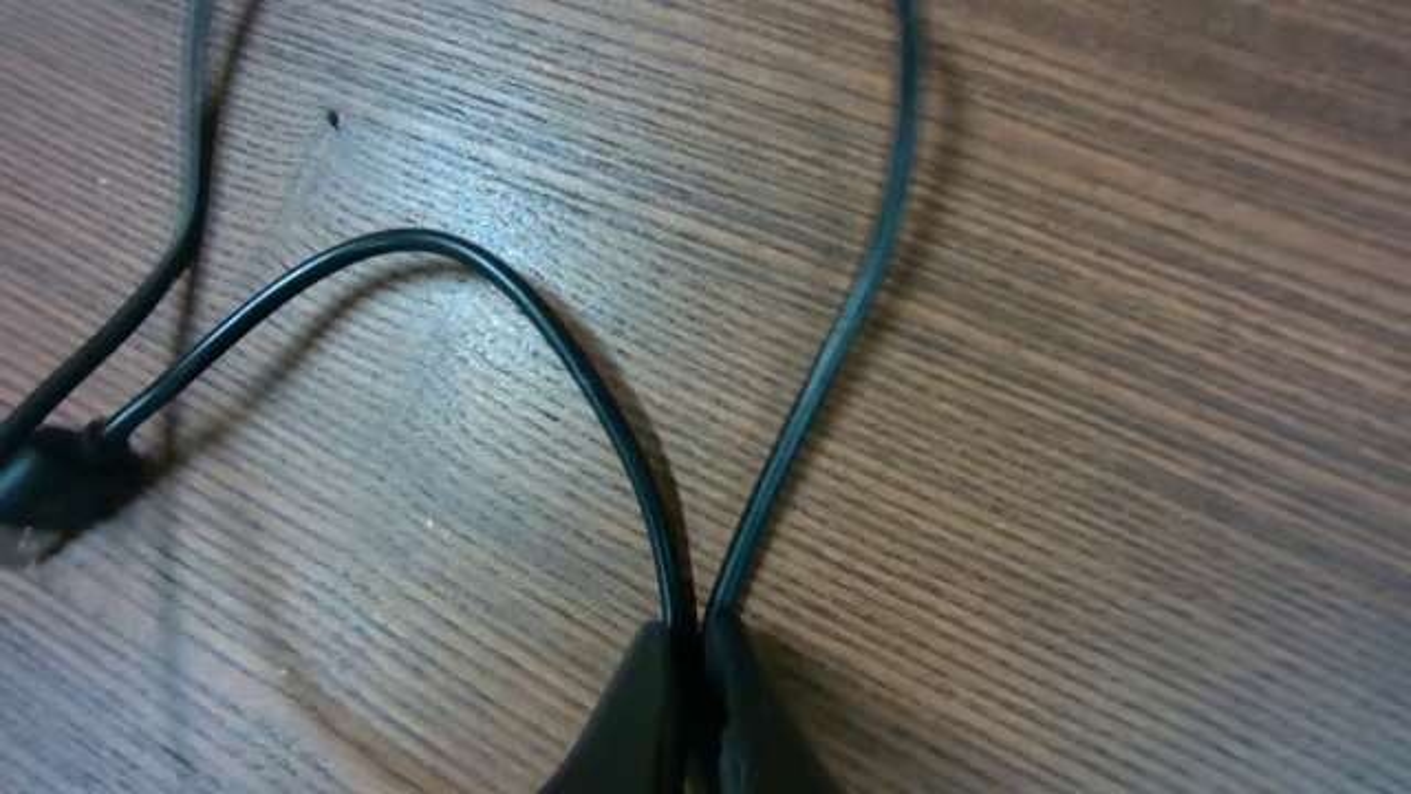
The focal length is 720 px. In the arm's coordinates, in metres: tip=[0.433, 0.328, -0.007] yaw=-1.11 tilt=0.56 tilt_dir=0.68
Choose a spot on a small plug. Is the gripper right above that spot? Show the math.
Small plug: pixel (71, 475)
Going straight down, the gripper lands at: (703, 647)
Gap right in the image ≈ -0.102 m
Gap up in the image ≈ 0.023 m
Image right, in the arm's axes = (cos(yaw), sin(yaw)) = (cos(-1.11), sin(-1.11)) = (0.445, -0.896)
Image up, in the arm's axes = (-sin(yaw), cos(yaw)) = (0.896, 0.445)
Move = gap right × image right + gap up × image up = -0.102 × (0.445, -0.896) + 0.023 × (0.896, 0.445) = (-0.025, 0.102) m
Goal = tip + move = (0.433, 0.328) + (-0.025, 0.102) = (0.408, 0.430) m
Length of the move = √((-0.025)² + 0.102²) = 0.105 m
Lined up (within 0.02 m)? 0.105 ≥ 0.02, so no
